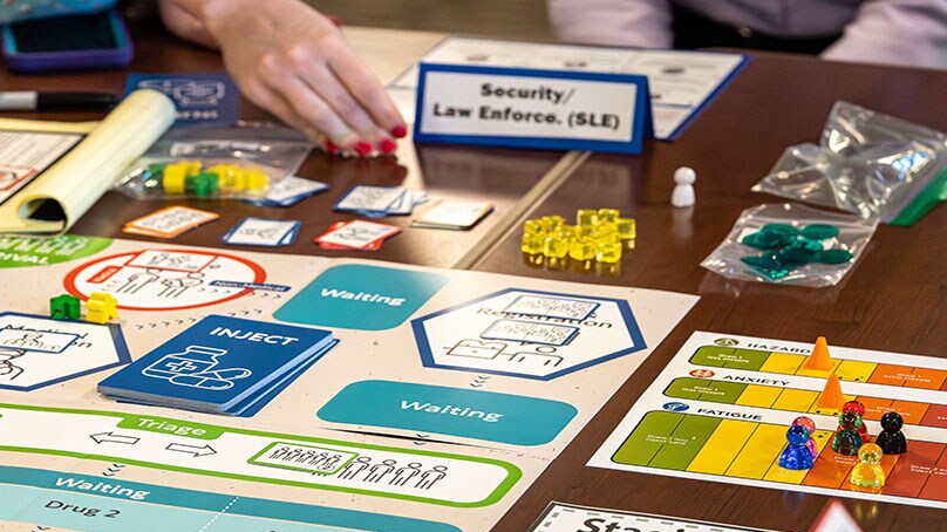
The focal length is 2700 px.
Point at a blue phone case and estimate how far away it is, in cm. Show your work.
Position in the image: (69, 47)
Edges: (0, 54), (130, 41)
Size in the image = √((130 − 0)² + (54 − 41)²) = 131 px
Actual size ≈ 8.4 cm
Distance = focal length × actual size ÷ size in the image = 2700 × 8.4 ÷ 131 = 173.1 cm
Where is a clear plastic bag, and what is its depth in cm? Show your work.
Position in the image: (216, 162)
Edges: (117, 181), (312, 147)
Size in the image = √((312 − 117)² + (181 − 147)²) = 198 px
Actual size ≈ 11.5 cm
Distance = focal length × actual size ÷ size in the image = 2700 × 11.5 ÷ 198 = 156.8 cm
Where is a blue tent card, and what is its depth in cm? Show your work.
Position in the image: (531, 109)
Edges: (415, 103), (649, 114)
Size in the image = √((649 − 415)² + (114 − 103)²) = 234 px
Actual size ≈ 13.5 cm
Distance = focal length × actual size ÷ size in the image = 2700 × 13.5 ÷ 234 = 155.8 cm
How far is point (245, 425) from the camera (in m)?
1.27
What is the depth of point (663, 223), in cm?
146.0
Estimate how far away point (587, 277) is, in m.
1.40
